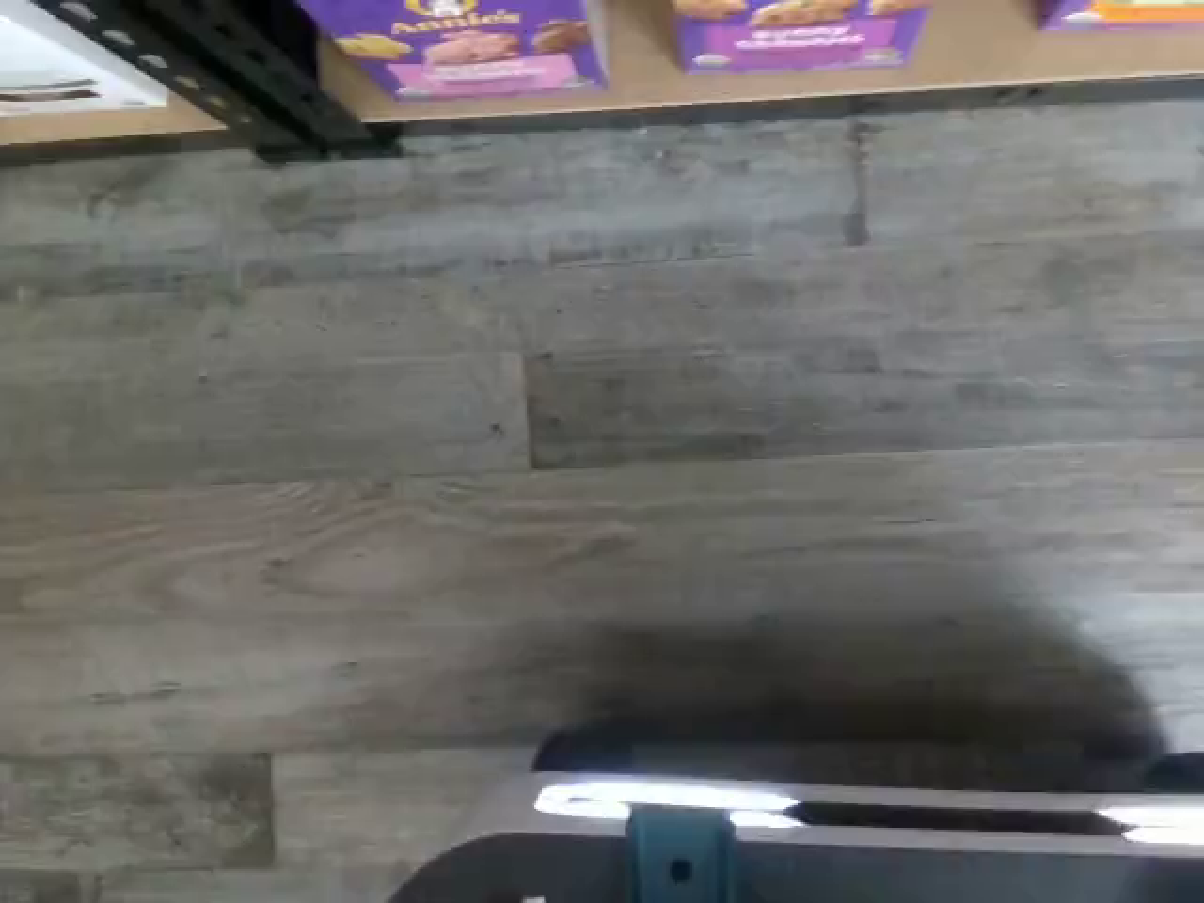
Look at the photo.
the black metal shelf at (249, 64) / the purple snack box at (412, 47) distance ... 0.091 meters
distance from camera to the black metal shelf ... 0.625 meters
